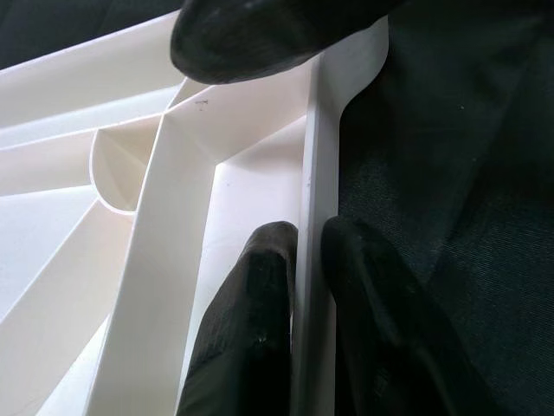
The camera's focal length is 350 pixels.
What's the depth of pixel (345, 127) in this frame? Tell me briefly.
The range from the camera to pixel (345, 127) is 13.9 cm.

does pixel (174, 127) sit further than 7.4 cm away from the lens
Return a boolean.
True

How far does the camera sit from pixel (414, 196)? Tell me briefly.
Pixel (414, 196) lies at roughly 11.7 cm from the camera.

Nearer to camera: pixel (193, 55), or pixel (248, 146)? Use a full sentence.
Of pixel (193, 55) and pixel (248, 146), the one in front from the camera's view is pixel (193, 55).

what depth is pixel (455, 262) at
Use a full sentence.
Seen from the camera, pixel (455, 262) lies at a depth of 10.5 cm.

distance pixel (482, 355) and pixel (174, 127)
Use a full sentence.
A string stretched from pixel (482, 355) to pixel (174, 127) would measure 12.8 cm.

